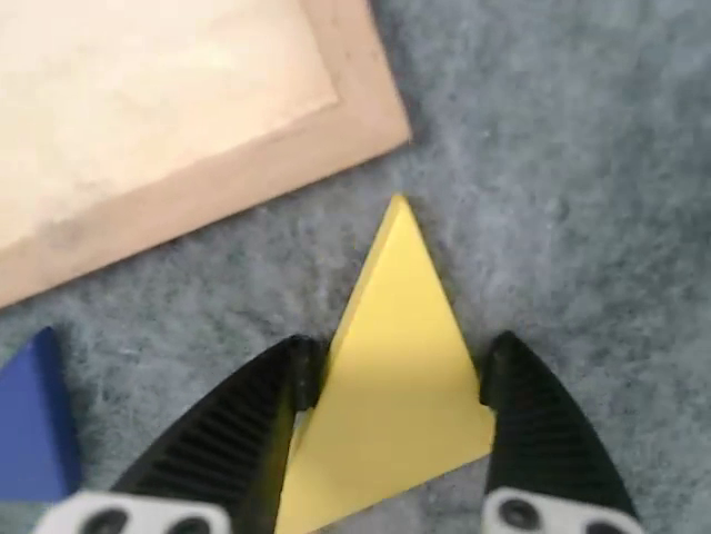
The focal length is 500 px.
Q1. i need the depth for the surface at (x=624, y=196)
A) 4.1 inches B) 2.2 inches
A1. A

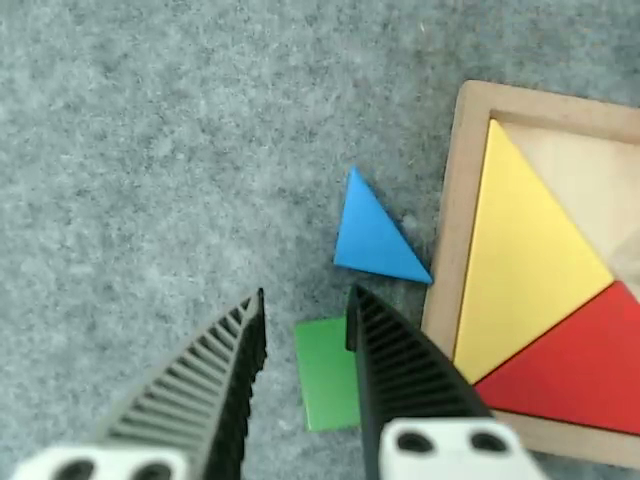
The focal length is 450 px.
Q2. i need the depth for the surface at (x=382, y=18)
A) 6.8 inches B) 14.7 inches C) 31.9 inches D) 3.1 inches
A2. A

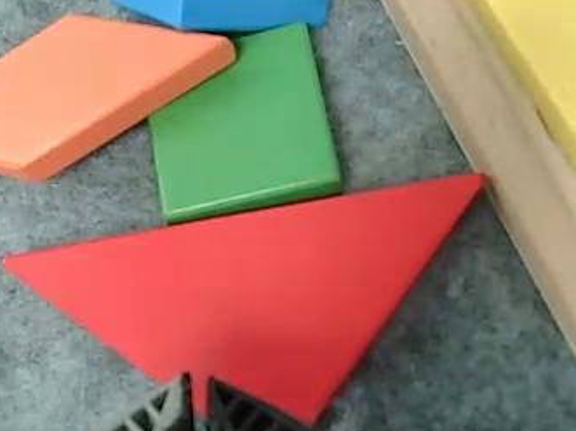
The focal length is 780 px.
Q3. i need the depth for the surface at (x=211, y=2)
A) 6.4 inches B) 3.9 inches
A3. A

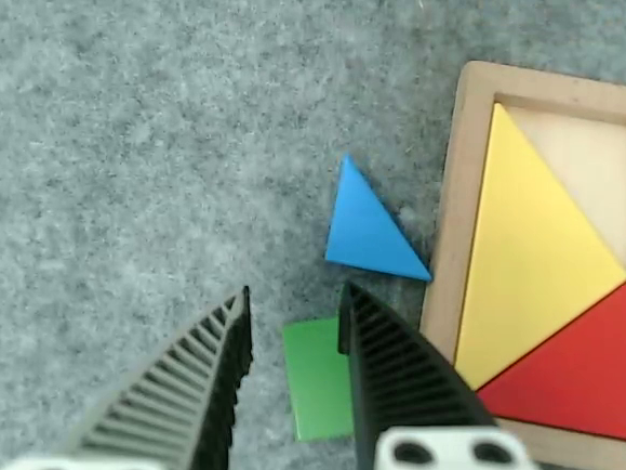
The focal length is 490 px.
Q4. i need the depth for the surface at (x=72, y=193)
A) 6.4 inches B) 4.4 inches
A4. A

